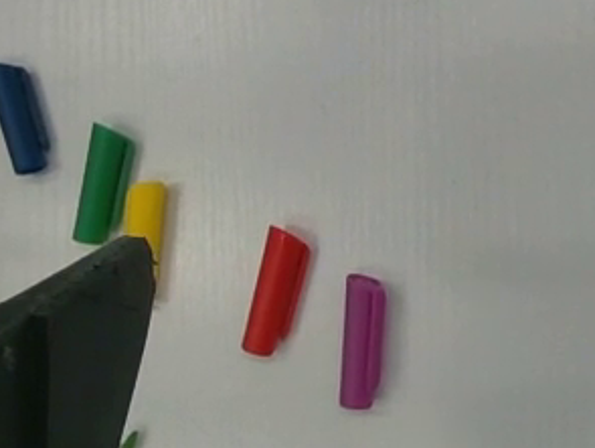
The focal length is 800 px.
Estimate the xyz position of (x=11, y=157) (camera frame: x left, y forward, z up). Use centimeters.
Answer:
(10.1, 29.3, 2.4)

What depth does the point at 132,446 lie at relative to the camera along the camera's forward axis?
11.07 inches

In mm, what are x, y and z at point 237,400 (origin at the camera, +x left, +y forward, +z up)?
(19, 274, -58)

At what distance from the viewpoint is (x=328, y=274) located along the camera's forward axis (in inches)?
10.46

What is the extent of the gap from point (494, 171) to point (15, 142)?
0.17m

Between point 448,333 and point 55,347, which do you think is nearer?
point 55,347

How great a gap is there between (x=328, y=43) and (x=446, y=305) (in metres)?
0.10

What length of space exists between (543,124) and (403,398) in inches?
3.87

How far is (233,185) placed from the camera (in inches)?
10.87

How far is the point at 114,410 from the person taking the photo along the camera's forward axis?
13.4cm

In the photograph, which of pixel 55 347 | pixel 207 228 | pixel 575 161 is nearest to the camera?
pixel 55 347

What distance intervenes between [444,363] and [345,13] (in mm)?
120

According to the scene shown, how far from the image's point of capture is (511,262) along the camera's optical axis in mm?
248

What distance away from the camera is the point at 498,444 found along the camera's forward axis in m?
0.25

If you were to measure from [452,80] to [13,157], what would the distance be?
0.515 ft

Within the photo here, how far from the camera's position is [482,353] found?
9.85 inches

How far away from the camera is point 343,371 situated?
0.839 ft

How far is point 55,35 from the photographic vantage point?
298 mm

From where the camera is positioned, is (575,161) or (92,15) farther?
(92,15)

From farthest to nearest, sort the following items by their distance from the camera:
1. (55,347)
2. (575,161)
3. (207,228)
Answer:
(207,228)
(575,161)
(55,347)

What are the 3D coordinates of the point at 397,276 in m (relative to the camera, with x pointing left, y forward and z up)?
(-0.033, 0.259, -0.017)

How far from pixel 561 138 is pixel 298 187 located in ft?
0.29

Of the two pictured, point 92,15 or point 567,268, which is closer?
point 567,268
